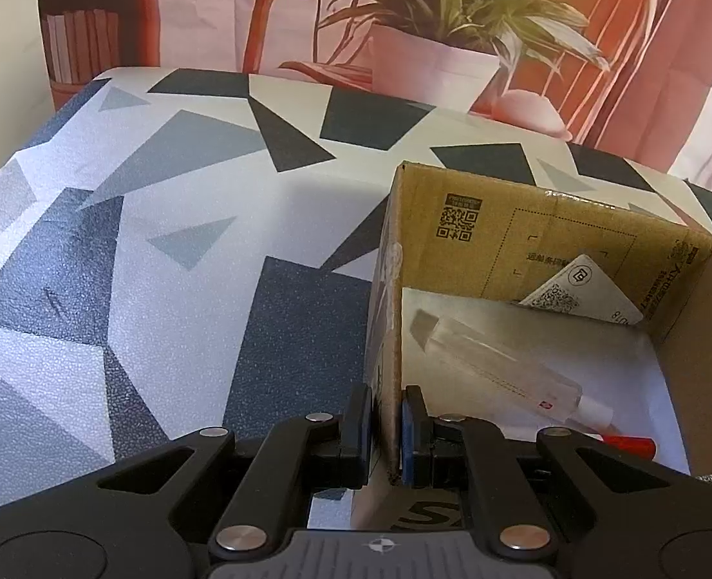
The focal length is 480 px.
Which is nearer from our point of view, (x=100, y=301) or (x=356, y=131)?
(x=100, y=301)

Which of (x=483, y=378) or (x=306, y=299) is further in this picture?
(x=306, y=299)

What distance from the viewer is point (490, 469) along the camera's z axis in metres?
0.078

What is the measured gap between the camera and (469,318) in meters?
0.277

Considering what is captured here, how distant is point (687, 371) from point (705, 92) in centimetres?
40.1

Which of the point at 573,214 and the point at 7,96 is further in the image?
the point at 7,96

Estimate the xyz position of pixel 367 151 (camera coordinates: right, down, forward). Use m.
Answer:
(0.009, -0.124, 0.422)

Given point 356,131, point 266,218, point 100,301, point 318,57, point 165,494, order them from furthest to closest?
point 318,57 → point 356,131 → point 266,218 → point 100,301 → point 165,494

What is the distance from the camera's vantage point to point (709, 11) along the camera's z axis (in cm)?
34.8

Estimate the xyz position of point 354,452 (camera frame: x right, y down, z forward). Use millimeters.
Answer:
(-1, 33, 94)

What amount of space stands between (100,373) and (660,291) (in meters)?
0.344

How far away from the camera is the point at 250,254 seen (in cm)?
32.0

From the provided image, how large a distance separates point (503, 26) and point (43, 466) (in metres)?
0.539

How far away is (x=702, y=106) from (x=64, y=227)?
2.217 feet

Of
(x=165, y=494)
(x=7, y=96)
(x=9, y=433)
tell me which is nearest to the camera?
(x=165, y=494)

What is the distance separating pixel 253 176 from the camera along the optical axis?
376 millimetres

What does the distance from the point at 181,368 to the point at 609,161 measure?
50.7cm

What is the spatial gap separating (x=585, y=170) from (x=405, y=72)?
227 mm

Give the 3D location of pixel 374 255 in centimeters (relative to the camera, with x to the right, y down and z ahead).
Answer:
(1.3, -2.4, 33.6)

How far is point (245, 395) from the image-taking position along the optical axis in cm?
25.1

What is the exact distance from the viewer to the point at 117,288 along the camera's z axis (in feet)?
0.930

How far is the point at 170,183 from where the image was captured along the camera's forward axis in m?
0.356

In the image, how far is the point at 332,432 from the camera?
0.103 m
